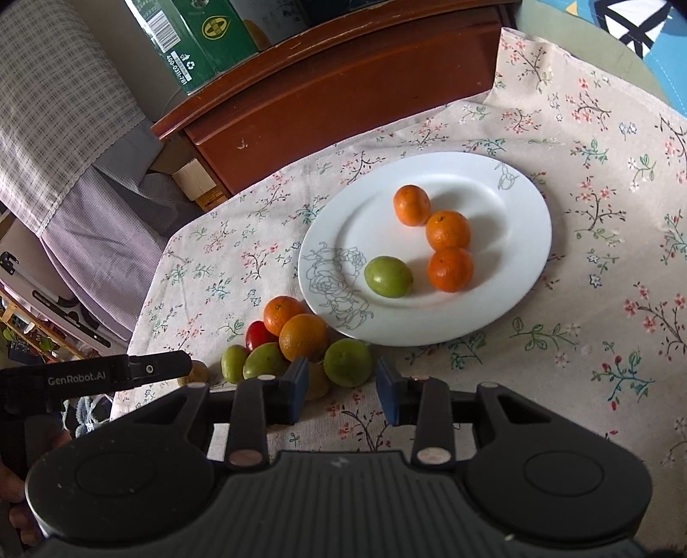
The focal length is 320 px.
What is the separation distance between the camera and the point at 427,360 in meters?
0.19

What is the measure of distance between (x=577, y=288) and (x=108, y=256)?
0.73m

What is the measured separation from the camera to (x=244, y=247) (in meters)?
0.36

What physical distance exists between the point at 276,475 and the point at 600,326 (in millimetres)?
192

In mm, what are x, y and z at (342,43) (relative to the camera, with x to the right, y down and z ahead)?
(4, -274, 281)

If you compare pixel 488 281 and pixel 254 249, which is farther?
pixel 254 249

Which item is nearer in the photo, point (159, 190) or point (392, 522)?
point (392, 522)

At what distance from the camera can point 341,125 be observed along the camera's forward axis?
1.215 feet

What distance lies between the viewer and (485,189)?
0.24 m

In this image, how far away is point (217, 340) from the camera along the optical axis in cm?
28.1

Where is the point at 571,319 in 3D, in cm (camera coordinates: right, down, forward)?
(14.1, 1.8, 15.6)

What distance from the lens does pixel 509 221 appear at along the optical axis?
0.700 ft

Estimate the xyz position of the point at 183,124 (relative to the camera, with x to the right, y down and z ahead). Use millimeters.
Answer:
(-198, -210, 335)

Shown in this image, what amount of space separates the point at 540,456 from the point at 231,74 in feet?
1.33

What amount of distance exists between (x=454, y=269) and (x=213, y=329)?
8.87 inches

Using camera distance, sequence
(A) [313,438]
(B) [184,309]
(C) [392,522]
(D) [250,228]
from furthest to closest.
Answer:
(D) [250,228]
(B) [184,309]
(A) [313,438]
(C) [392,522]

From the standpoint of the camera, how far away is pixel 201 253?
0.40 meters

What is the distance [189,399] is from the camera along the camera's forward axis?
0.256 ft

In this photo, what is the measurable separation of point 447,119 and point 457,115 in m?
0.01

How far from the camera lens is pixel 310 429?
19.0cm

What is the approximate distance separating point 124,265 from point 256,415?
2.137 feet

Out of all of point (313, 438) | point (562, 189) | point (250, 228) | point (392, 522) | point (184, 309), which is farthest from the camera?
point (250, 228)
